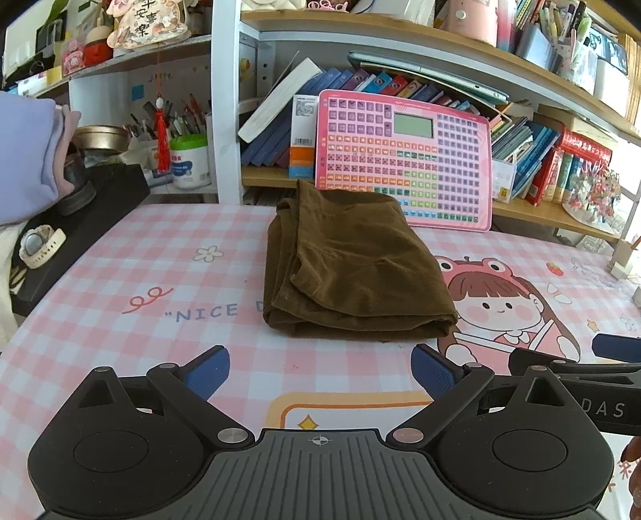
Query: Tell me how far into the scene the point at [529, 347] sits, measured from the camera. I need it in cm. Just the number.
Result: 25.8
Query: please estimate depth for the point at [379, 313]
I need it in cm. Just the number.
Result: 24.3
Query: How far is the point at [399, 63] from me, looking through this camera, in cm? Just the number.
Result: 38.0
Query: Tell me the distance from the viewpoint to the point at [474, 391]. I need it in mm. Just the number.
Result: 76
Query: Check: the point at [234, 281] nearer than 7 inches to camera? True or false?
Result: false
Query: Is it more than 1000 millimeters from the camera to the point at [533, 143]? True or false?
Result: false
